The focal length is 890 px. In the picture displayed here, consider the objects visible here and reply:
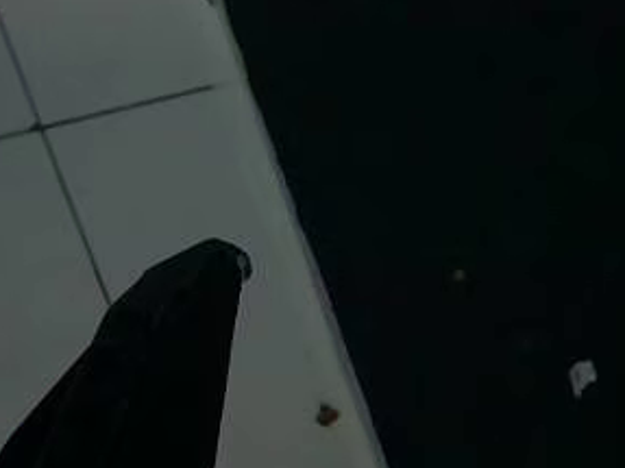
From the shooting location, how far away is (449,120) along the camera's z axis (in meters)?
0.510

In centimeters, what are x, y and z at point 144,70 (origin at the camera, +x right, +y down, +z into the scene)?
(-11.4, -11.2, 61.4)

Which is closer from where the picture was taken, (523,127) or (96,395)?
(96,395)

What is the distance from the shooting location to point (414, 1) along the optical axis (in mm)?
491

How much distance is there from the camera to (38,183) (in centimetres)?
67.0

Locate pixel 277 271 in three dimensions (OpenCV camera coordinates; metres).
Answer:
(-0.023, 0.024, 0.622)

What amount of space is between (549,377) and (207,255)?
0.475 metres

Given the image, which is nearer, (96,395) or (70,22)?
(96,395)

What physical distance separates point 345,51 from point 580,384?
248mm

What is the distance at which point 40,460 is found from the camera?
76 mm

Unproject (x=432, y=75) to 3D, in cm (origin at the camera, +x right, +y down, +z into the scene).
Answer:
(6.9, -9.2, 50.4)

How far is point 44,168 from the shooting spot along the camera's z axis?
0.664 meters

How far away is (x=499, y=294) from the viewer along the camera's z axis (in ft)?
1.765

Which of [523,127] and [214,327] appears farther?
[523,127]

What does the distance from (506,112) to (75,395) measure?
0.444 m

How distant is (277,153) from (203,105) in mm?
86

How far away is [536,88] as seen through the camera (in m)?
0.489

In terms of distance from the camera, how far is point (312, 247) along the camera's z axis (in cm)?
57.0

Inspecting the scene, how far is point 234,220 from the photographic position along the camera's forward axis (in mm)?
630

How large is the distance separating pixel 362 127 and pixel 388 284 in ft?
0.330

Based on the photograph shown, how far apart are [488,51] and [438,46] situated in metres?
0.029
